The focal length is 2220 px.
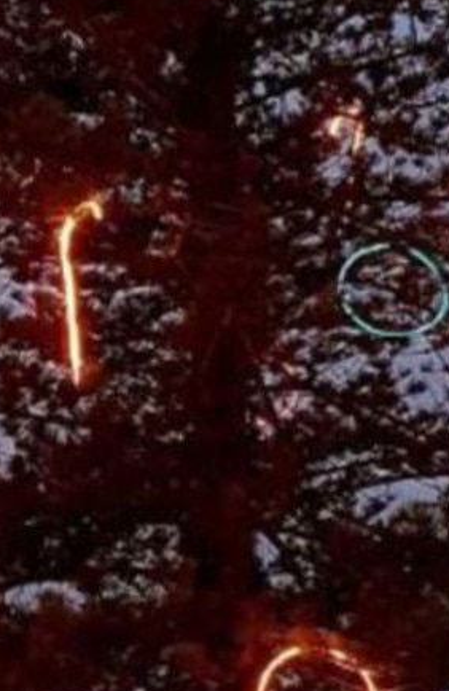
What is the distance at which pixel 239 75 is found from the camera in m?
10.6

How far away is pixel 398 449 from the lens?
1051cm

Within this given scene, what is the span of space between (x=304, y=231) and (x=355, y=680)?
7.22 feet

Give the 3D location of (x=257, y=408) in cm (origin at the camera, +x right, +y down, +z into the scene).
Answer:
(15, 28, 1001)

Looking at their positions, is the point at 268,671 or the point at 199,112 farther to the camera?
the point at 199,112

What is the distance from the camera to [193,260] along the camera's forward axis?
9.80 metres

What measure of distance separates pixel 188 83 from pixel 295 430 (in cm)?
171

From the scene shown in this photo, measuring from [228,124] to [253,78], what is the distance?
0.52m

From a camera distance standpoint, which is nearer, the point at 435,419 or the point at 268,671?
the point at 268,671

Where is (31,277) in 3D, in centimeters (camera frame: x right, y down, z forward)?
(-94, -33, 1070)

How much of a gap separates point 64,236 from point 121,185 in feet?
1.13

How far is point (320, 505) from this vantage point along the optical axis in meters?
10.2

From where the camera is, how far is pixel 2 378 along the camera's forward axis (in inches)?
417

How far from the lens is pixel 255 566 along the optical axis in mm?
9593

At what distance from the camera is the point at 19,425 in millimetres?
10602

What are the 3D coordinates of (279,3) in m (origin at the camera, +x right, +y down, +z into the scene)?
(0.27, -1.69, 10.90)

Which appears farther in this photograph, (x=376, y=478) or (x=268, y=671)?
(x=376, y=478)

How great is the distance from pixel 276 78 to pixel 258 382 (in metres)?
1.69

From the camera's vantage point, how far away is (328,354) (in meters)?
10.5

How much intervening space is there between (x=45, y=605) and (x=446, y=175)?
317cm

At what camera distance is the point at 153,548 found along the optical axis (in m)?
10.2
